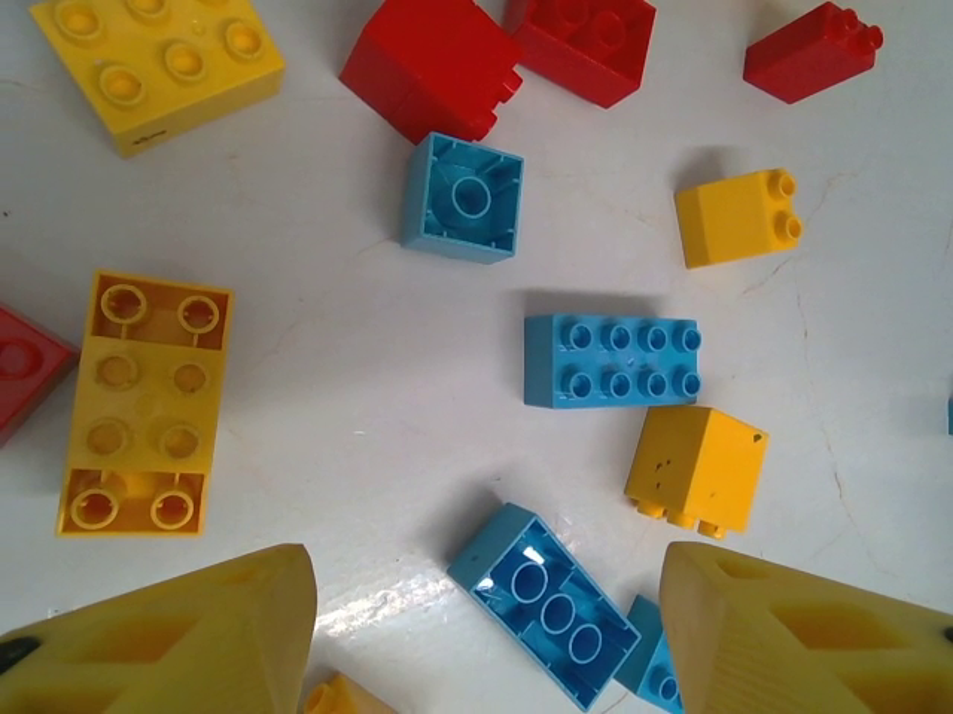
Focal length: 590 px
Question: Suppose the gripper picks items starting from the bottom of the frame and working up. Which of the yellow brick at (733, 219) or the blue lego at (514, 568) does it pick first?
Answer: the blue lego

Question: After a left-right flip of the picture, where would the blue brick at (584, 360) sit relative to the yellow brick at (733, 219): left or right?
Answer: right

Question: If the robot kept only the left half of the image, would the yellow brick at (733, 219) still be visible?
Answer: no

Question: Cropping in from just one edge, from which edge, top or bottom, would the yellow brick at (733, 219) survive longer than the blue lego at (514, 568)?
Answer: bottom

